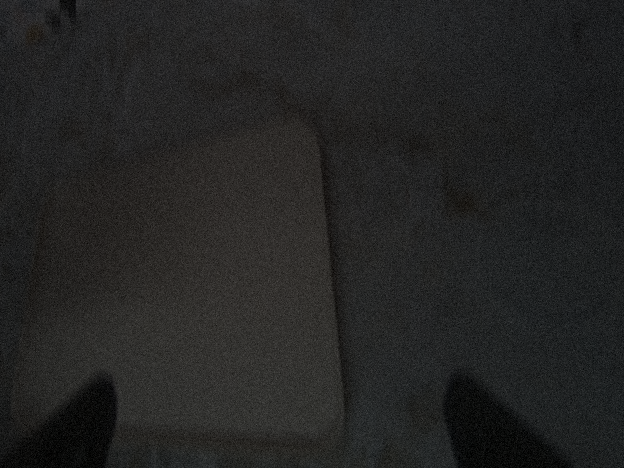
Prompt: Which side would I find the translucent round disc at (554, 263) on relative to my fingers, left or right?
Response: right

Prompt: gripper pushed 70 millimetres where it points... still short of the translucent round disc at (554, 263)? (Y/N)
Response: Y

